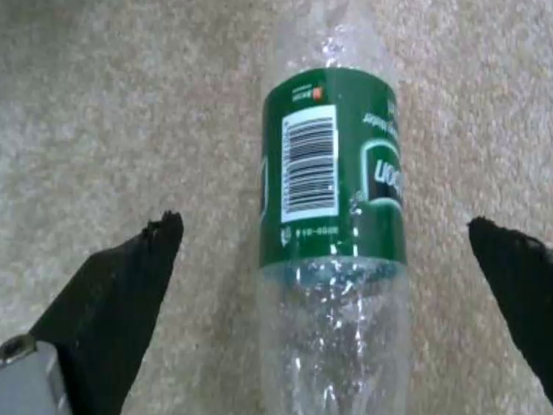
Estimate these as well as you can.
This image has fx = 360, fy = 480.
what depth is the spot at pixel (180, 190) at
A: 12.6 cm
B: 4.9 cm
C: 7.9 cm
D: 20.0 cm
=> D: 20.0 cm
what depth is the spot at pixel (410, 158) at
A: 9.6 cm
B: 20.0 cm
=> B: 20.0 cm
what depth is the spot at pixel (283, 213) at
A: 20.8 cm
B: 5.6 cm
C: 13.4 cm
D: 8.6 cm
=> C: 13.4 cm
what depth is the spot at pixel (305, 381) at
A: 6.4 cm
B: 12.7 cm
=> B: 12.7 cm
